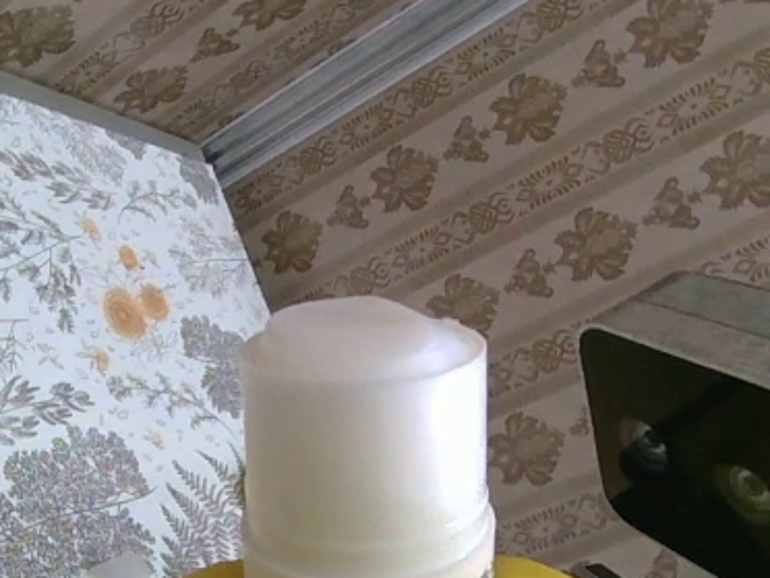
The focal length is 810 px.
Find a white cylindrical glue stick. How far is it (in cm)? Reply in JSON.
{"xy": [367, 392], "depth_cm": 6.6}
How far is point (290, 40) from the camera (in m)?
0.736
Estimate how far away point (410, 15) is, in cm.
76.2
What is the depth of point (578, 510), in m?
0.710
